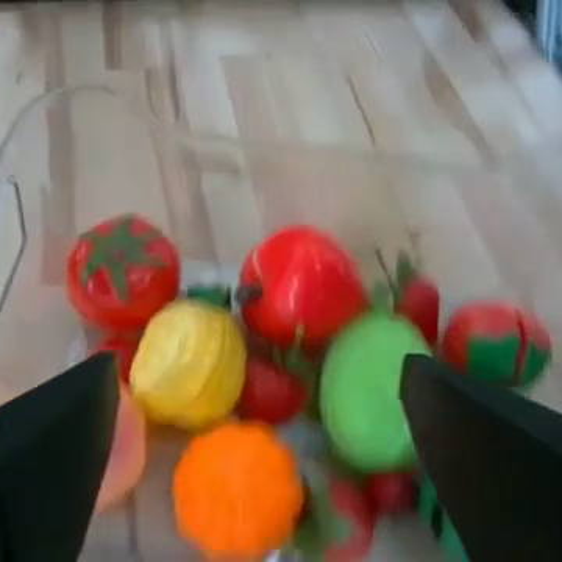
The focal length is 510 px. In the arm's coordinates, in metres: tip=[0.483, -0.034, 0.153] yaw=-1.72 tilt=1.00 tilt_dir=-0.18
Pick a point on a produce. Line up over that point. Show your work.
Produce: pixel (238, 486)
Spot straight below the gripper: (231, 496)
Gap right in the image ≈ 0.003 m
Gap up in the image ≈ 0.003 m
Image right, in the arm's axes = (cos(yaw), sin(yaw)) = (cos(-1.72), sin(-1.72)) = (-0.149, -0.989)
Image up, in the arm's axes = (-sin(yaw), cos(yaw)) = (0.989, -0.149)
Move = gap right * image right + gap up * image up = 0.003 * (-0.149, -0.989) + 0.003 * (0.989, -0.149) = (0.003, -0.003) m
Target = tip + move = (0.483, -0.034) + (0.003, -0.003) = (0.486, -0.037) m
Distance to move = sqrt(0.003^2 + (-0.003)^2) = 0.004 m
Lined up before the move (within 0.02 m)? 0.004 < 0.02, so yes
